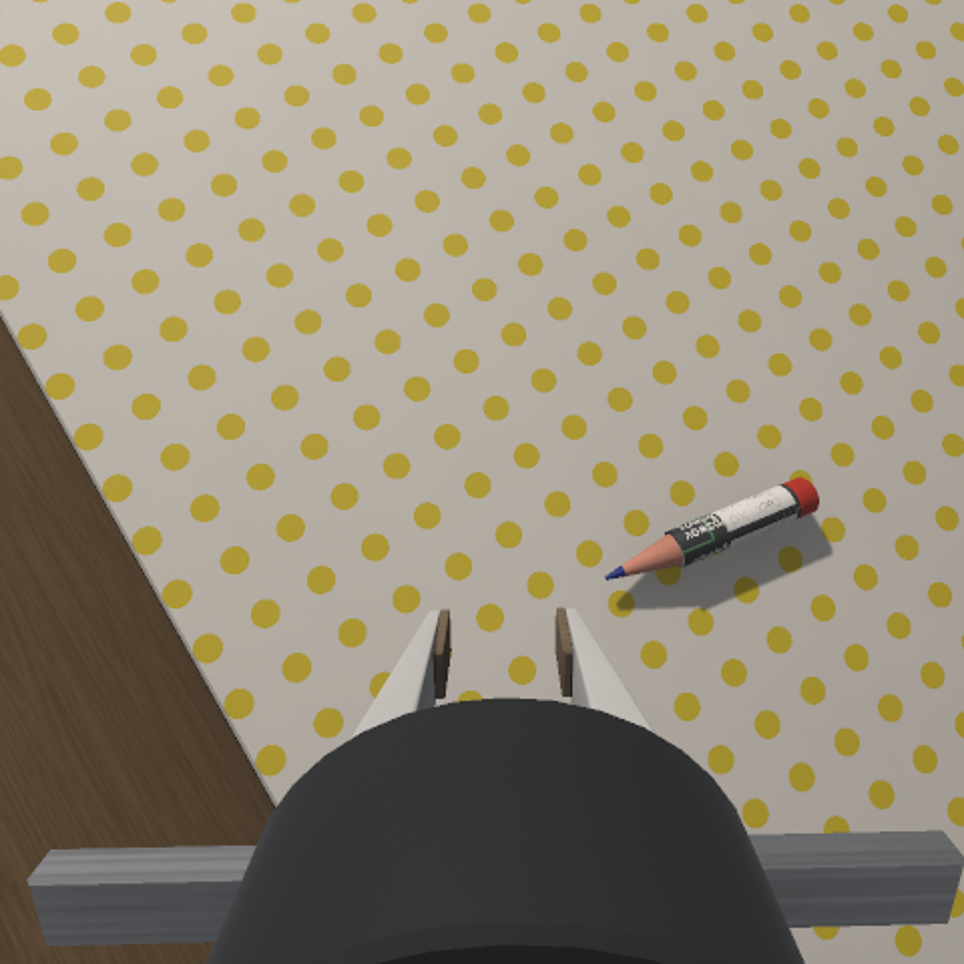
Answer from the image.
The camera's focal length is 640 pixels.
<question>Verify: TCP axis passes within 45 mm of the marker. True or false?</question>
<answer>false</answer>
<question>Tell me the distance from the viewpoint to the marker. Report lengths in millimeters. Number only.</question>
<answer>260</answer>
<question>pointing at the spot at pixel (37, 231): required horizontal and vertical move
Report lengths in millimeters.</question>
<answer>left: 195, then up: 106</answer>
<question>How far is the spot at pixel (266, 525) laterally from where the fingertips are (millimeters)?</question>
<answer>left: 95</answer>
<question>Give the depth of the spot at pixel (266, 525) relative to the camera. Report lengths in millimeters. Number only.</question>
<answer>258</answer>
